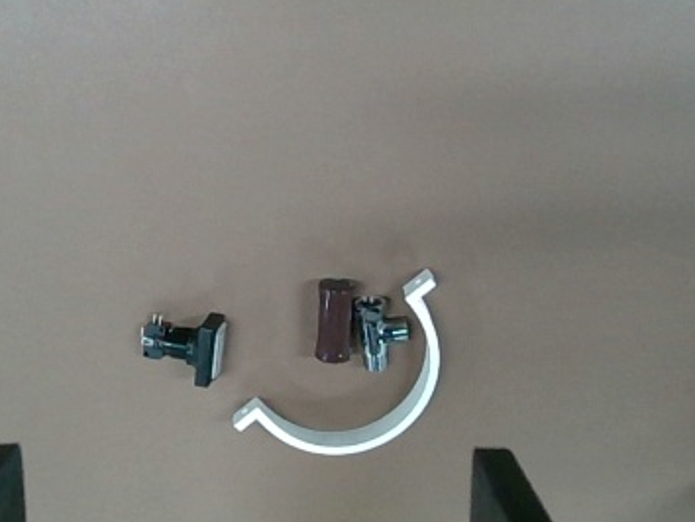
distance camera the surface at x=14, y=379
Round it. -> 61 centimeters.
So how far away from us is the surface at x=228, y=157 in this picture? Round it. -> 57 centimeters.
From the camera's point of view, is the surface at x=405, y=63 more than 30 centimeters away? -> Yep.
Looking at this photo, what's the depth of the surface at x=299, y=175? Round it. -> 58 centimeters.
